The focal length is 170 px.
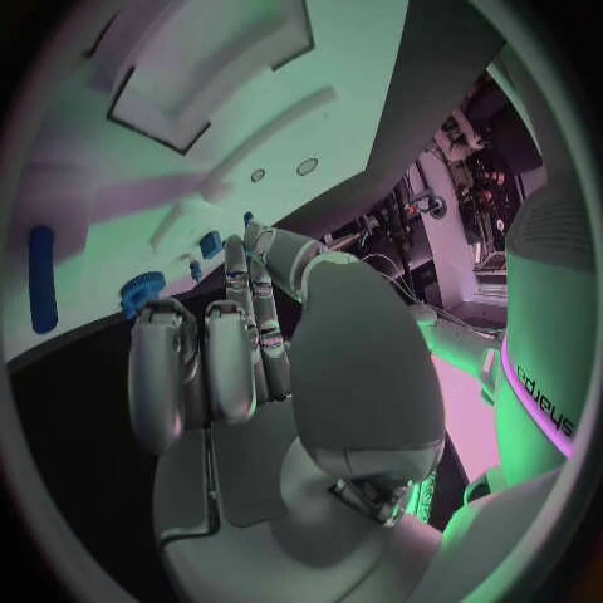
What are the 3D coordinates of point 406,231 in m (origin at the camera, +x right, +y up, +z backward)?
(0.396, 0.202, -0.524)

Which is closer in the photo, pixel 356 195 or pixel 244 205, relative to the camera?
pixel 244 205

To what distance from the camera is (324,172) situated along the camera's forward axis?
0.177 meters

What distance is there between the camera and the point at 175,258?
0.168 meters

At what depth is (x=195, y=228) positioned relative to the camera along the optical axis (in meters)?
0.140

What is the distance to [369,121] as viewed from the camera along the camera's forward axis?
11.5 cm

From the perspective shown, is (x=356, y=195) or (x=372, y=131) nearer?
(x=372, y=131)

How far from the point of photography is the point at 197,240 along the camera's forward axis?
0.529 feet

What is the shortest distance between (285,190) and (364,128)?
99mm

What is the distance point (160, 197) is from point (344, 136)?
0.521 ft

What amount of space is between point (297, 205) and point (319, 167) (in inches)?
3.12

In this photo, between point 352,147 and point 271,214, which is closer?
point 352,147

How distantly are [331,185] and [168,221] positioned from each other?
209 mm

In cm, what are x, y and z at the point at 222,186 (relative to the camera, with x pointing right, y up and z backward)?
(-5.8, 7.0, -11.1)

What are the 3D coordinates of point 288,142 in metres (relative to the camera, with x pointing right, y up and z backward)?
(-0.007, 0.092, -0.102)

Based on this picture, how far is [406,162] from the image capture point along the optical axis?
24.9 cm

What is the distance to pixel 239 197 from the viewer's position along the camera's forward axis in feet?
0.450

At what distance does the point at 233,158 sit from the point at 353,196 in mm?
303

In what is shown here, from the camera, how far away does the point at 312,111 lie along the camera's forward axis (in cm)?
8.5

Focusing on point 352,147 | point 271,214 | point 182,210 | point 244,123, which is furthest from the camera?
point 271,214

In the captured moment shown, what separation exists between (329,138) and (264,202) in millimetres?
88

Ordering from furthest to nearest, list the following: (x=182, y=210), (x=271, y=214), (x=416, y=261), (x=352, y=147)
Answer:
(x=416, y=261), (x=271, y=214), (x=352, y=147), (x=182, y=210)

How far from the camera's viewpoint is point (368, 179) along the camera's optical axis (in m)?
0.263
